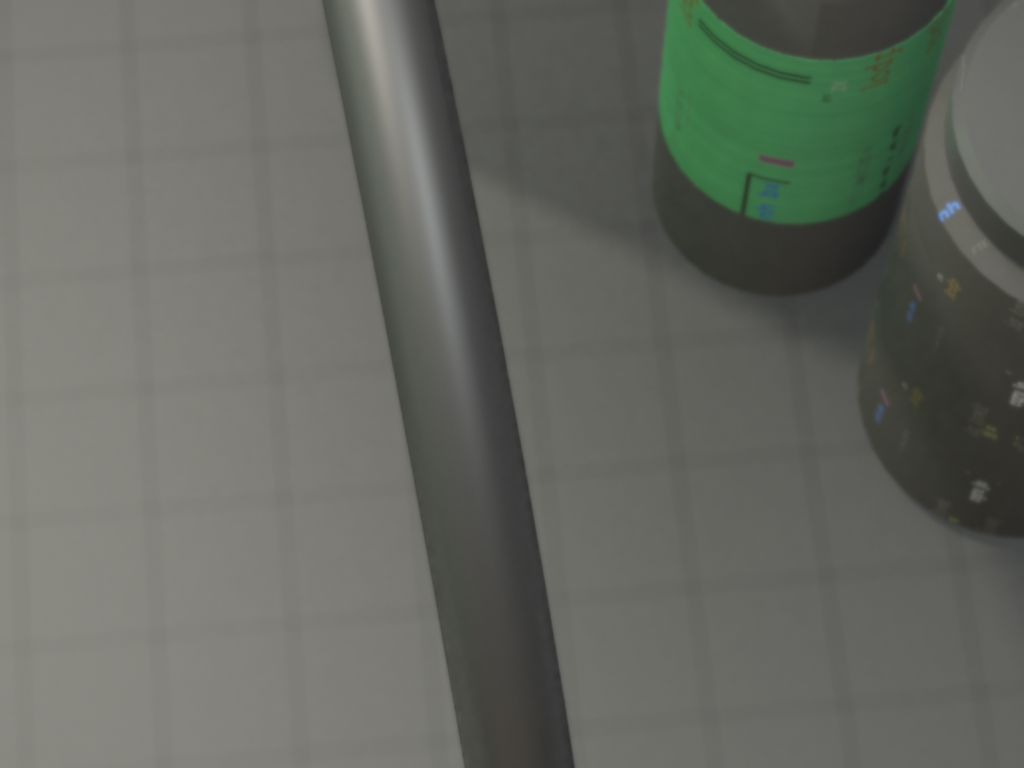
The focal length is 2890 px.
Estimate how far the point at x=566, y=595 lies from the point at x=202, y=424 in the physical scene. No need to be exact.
95 mm
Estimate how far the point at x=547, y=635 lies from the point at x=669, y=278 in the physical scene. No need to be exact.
326 mm
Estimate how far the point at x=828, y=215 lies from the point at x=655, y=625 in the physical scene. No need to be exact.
101 mm
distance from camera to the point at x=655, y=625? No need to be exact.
659 mm
